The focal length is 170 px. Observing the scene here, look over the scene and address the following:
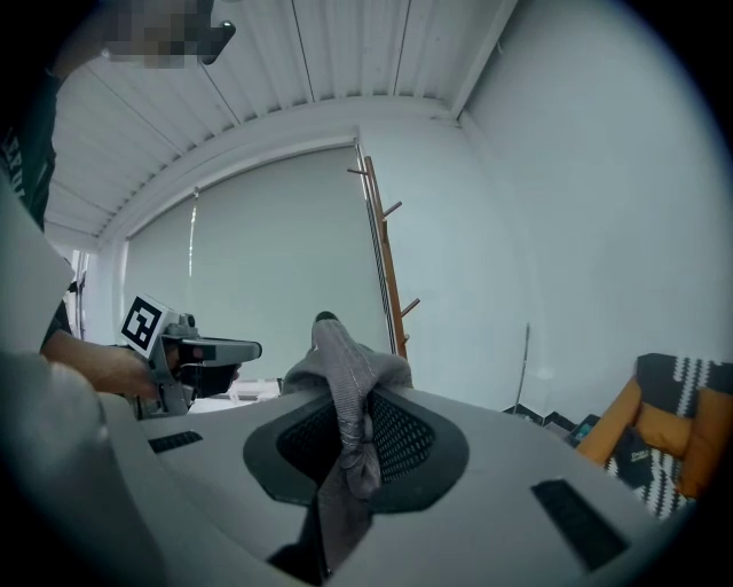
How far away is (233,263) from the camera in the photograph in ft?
3.980

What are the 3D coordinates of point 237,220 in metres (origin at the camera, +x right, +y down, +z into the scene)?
(-1.109, -0.633, 1.218)

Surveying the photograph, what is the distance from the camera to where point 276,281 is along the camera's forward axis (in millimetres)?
1202

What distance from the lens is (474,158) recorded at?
0.999 metres

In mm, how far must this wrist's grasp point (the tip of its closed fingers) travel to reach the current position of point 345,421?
32

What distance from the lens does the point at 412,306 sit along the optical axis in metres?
0.649

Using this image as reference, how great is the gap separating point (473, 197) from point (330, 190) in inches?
41.18

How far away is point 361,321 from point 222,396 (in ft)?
4.426

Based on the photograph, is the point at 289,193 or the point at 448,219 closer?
the point at 448,219

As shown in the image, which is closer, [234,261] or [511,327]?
[511,327]

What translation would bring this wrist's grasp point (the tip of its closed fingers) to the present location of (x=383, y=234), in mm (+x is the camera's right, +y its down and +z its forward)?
(65, -266, 489)

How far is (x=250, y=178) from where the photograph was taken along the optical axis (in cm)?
122.1

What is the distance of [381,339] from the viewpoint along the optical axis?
119.7 centimetres

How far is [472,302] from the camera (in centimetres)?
96.8

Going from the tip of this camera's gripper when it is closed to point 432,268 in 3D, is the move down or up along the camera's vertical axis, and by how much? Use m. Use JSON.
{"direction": "up", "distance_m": 0.203}

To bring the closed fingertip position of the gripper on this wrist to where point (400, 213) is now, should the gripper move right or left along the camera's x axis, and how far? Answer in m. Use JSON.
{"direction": "right", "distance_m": 0.211}

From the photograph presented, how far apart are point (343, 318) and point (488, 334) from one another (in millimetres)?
976

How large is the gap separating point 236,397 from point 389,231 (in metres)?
1.717

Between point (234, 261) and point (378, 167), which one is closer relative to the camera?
point (378, 167)

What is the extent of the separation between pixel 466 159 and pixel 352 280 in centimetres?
126.6

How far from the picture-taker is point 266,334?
1.196 meters

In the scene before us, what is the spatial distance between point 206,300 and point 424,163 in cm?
207.5

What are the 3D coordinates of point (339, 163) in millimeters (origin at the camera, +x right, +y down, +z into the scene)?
(-222, -1067, 1205)

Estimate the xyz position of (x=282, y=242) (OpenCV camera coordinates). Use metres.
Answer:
(-0.640, -0.393, 1.207)

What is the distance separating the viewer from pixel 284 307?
1.197m
